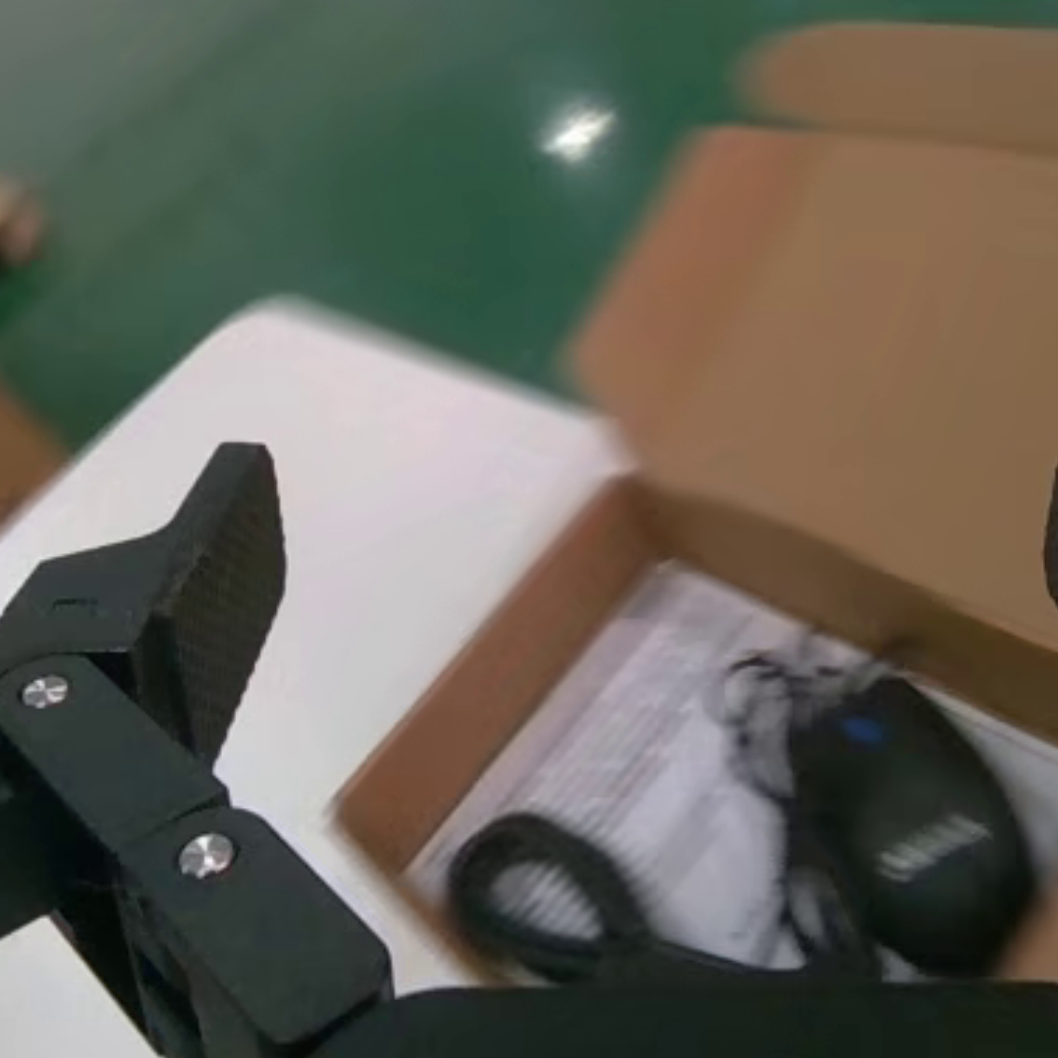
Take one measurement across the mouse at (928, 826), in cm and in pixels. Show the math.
Physical size ≈ 5.7 cm
Edges: (838, 876), (1000, 787)
Apparent size = √((1000 - 838)² + (876 - 787)²) = 185 px
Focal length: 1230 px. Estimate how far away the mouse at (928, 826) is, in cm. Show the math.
Depth = focal length · physical size / apparent size = 1230 · 5.7 / 185 = 37.9 cm
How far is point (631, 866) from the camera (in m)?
0.439
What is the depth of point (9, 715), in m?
0.097
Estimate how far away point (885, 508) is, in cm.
41.5
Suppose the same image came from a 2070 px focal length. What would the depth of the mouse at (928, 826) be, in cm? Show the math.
Depth = focal length · physical size / apparent size = 2070 · 5.7 / 185 = 63.8 cm
